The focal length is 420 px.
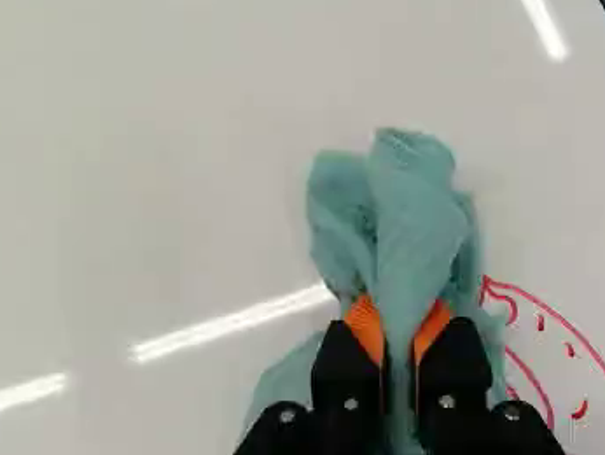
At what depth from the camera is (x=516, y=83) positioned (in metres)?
0.225

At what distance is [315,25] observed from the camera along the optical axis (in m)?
0.279

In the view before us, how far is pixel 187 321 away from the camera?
24.9cm

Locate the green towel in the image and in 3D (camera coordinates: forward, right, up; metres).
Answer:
(431, 228), at (0.166, 0.053, 0.000)

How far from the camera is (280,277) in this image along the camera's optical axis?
239mm

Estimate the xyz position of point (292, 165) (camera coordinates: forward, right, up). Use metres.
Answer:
(0.256, -0.004, 0.037)

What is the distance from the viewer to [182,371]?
242mm

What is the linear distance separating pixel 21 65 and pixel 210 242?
0.209m

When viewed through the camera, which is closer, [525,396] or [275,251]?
[525,396]

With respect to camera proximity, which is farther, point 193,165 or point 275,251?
point 193,165

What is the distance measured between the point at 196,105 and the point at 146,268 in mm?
106

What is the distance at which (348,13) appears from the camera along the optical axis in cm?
27.4

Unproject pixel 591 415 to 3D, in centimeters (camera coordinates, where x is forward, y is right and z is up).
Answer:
(16.9, 13.3, -8.8)

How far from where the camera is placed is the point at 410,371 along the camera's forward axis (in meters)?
0.146

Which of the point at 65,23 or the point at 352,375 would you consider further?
the point at 65,23

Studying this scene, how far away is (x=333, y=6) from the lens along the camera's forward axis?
27.9 centimetres

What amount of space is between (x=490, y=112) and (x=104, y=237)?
24.0 centimetres

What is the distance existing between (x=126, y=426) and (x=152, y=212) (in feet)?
0.387
